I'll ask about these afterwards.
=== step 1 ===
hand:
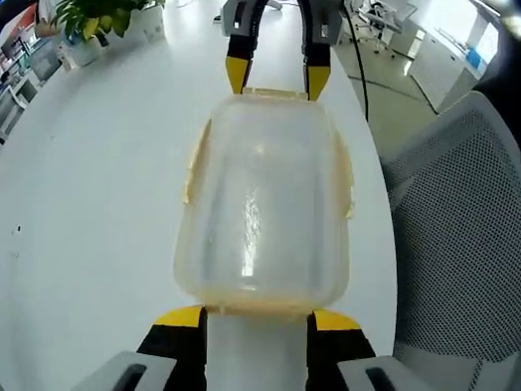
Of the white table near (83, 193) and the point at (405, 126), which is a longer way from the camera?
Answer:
The point at (405, 126).
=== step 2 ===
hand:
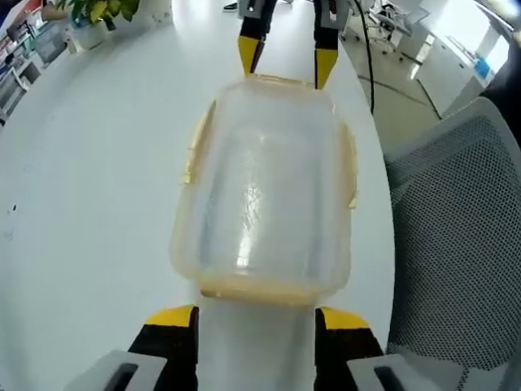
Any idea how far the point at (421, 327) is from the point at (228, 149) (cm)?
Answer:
29.9 centimetres.
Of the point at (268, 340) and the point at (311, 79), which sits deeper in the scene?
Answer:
The point at (311, 79).
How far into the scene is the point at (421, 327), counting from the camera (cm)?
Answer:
15.0 centimetres.
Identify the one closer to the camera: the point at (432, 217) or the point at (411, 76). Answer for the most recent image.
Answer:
The point at (432, 217).
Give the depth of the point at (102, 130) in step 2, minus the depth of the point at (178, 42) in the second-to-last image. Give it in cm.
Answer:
-16.5 centimetres.
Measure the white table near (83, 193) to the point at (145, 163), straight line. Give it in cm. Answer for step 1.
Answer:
10.8 centimetres.
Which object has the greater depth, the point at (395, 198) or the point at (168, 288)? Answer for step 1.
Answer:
The point at (395, 198).
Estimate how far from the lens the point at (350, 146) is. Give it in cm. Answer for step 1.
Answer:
25.1 centimetres.
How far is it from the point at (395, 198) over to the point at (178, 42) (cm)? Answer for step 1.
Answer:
57.3 centimetres.
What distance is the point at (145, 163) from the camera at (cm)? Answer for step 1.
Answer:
23.4 centimetres.
